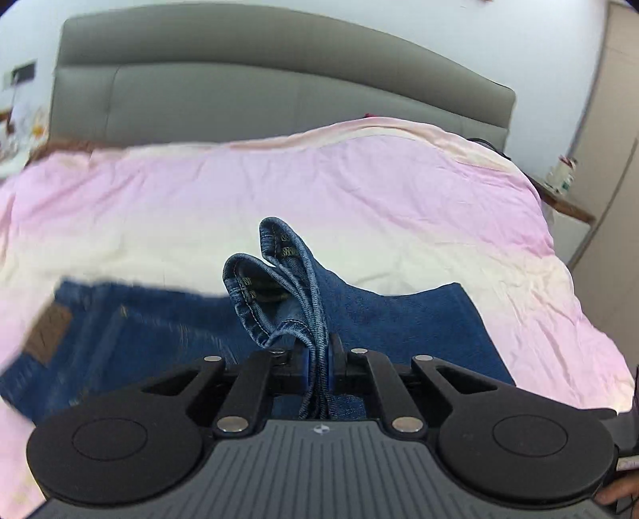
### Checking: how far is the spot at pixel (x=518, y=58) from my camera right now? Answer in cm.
Roughly 96 centimeters from the viewpoint.

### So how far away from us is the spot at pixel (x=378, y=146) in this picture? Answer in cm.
I'd say 77 centimeters.

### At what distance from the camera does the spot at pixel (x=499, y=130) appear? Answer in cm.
I'd say 108 centimeters.

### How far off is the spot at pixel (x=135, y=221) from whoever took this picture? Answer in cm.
Somewhere near 44 centimeters.

